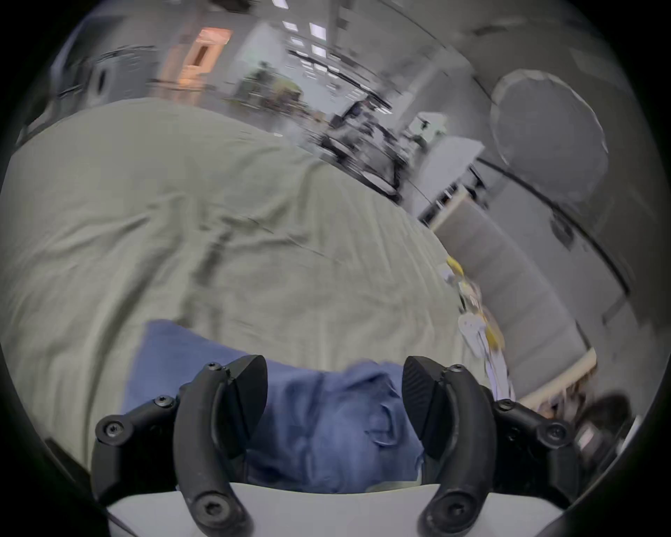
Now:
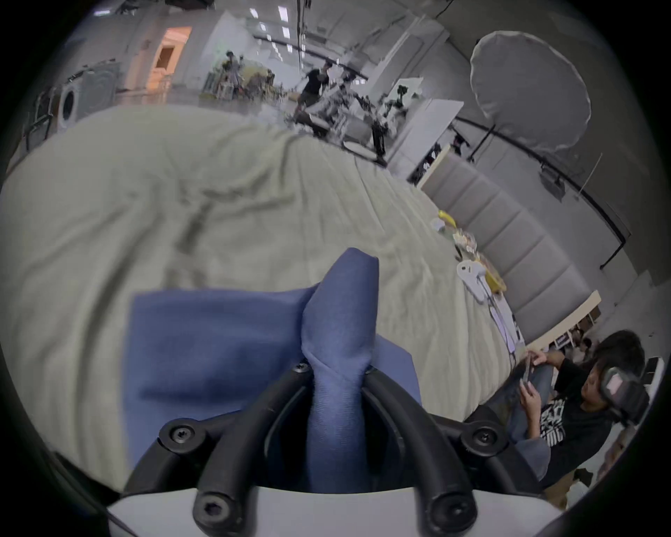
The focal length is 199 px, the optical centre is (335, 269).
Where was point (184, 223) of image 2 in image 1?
[201, 251]
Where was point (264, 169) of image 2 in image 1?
[284, 199]
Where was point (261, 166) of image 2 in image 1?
[282, 195]
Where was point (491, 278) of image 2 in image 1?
[491, 334]
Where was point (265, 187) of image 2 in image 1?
[284, 220]
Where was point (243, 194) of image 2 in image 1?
[262, 225]
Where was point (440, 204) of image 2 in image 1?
[450, 249]
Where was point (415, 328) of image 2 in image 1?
hidden
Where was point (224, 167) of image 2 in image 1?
[246, 193]
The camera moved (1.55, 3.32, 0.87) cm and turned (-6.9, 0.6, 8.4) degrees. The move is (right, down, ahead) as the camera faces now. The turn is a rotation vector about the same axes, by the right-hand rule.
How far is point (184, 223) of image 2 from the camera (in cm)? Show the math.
In image 1: (201, 251)
Lens distortion: too large to triangulate
Estimated depth ≈ 18.7 cm
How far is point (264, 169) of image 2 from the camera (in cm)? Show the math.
In image 1: (284, 199)
Lens distortion: too large to triangulate
Estimated depth ≈ 36.5 cm
